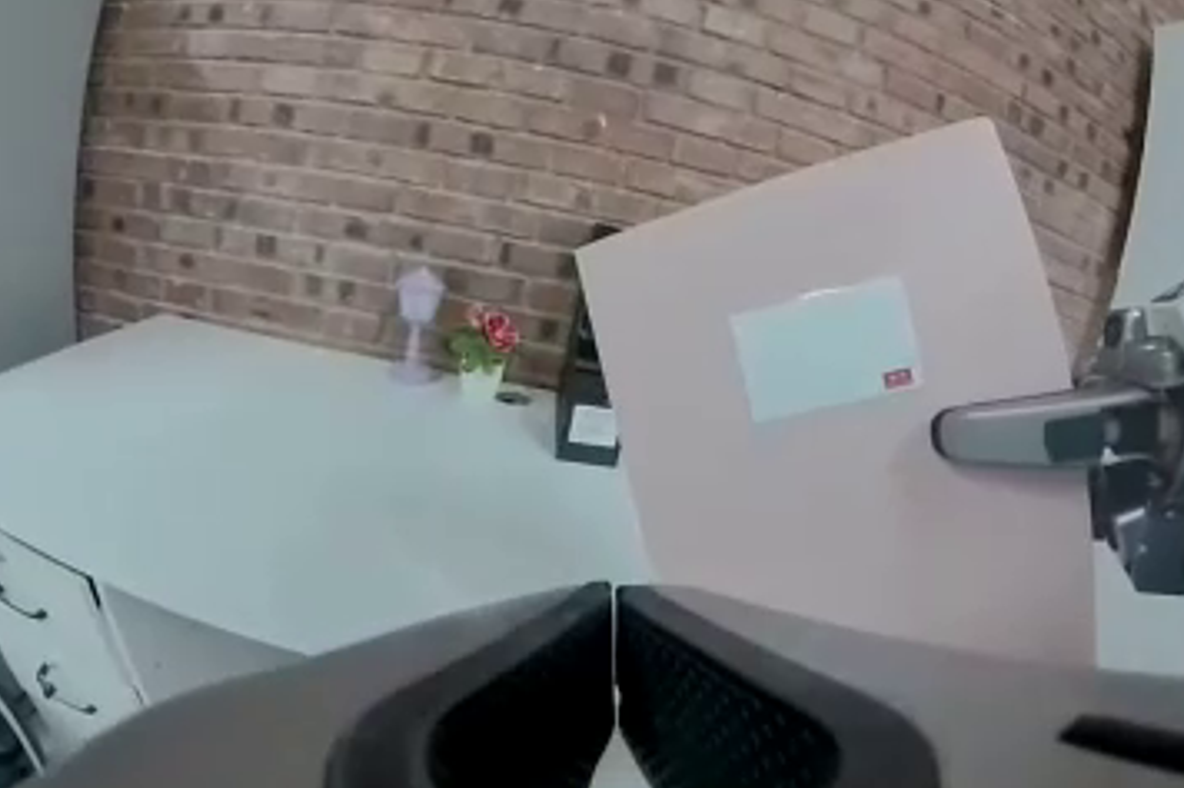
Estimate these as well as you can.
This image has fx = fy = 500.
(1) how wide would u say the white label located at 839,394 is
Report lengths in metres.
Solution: Around 0.060 metres across.
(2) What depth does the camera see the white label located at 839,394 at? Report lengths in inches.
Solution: I'd estimate 9.2 inches.
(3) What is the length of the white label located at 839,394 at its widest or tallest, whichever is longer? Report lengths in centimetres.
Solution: About 9.0 centimetres, I think.
